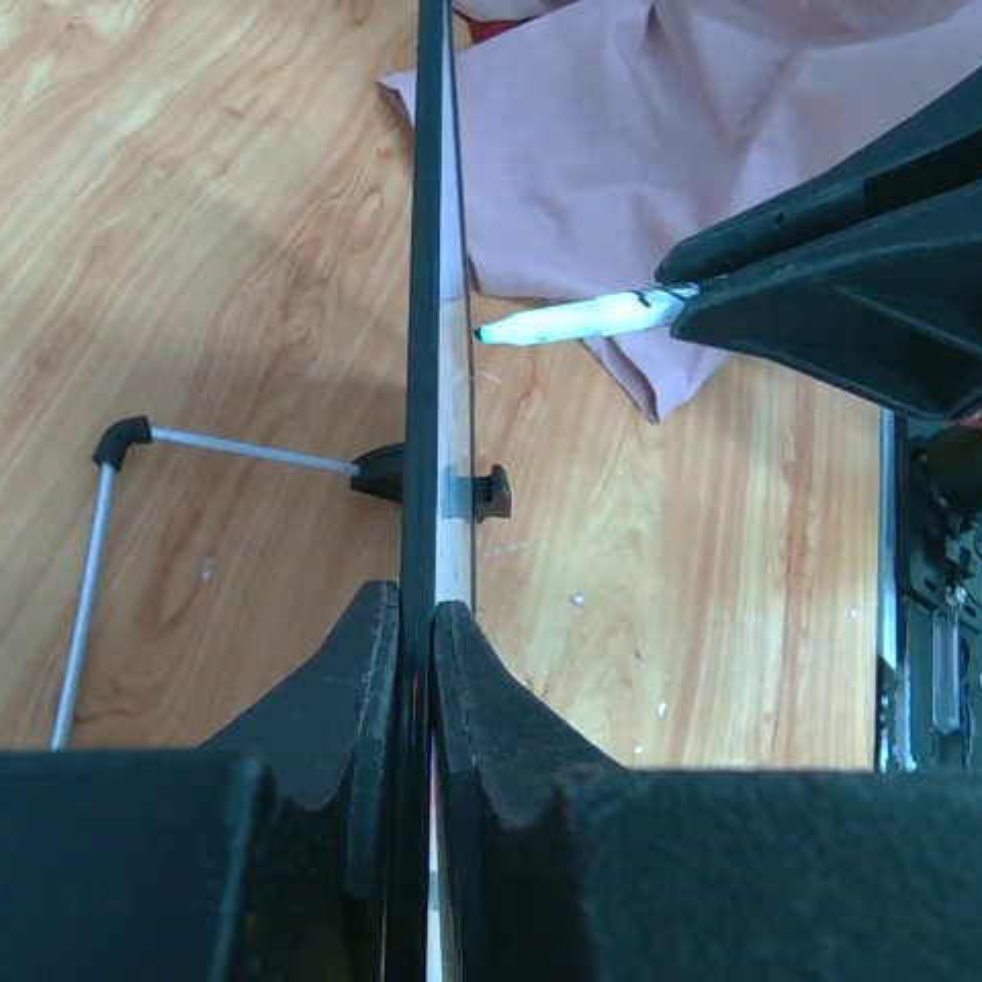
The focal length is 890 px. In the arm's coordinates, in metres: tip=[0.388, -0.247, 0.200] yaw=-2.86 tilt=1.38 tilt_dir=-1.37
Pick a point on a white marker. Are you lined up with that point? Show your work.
White marker: at (635, 311)
Spot straight below the gripper: (194, 785)
Error right in the image: about 0.058 m
Error up in the image: about 0.087 m
Image right, in the arm's axes = (cos(yaw), sin(yaw)) = (cos(-2.86), sin(-2.86)) = (-0.961, -0.278)
Image up, in the arm's axes = (-sin(yaw), cos(yaw)) = (0.278, -0.961)
Move = error right * image right + error up * image up = 0.058 * (-0.961, -0.278) + 0.087 * (0.278, -0.961) = (-0.032, -0.100) m
Target = tip + move = (0.388, -0.247) + (-0.032, -0.100) = (0.356, -0.347) m
Distance to move = sqrt((-0.032)^2 + (-0.100)^2) = 0.105 m
Lined up (within 0.02 m)? 0.105 >= 0.02, so no
